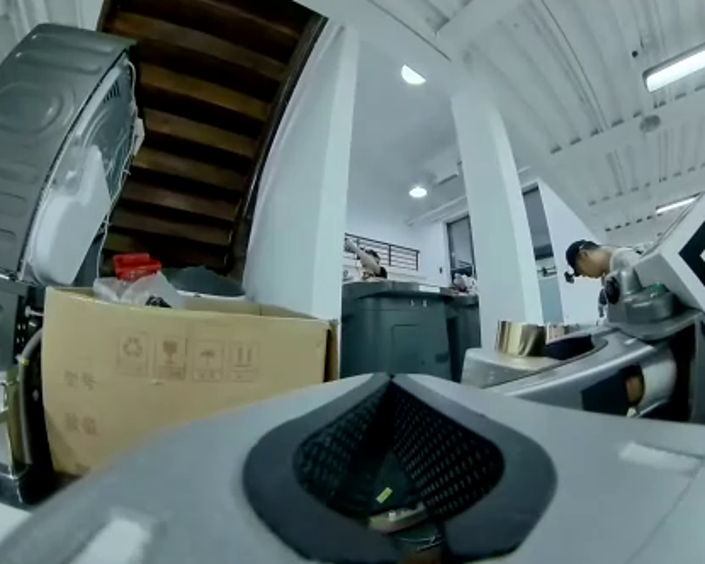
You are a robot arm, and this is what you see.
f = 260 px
A string stretched from the spot at pixel 349,55 to the spot at pixel 276,245 would measure 1.02 metres.
Between the spot at pixel 371,306 and the spot at pixel 160,165, the lens is nearest to the spot at pixel 371,306.
The spot at pixel 422,158 lies at roughly 5.17 metres from the camera.
The vector from the spot at pixel 422,158 to the spot at pixel 160,165 has a length of 5.10 metres.
The spot at pixel 400,87 has a depth from the camera of 3.39 metres.
From the viewpoint of this photo, the spot at pixel 276,245 is 1.28 metres away.
Straight-line distance, the spot at pixel 371,306 to the spot at pixel 400,87: 4.09 metres.
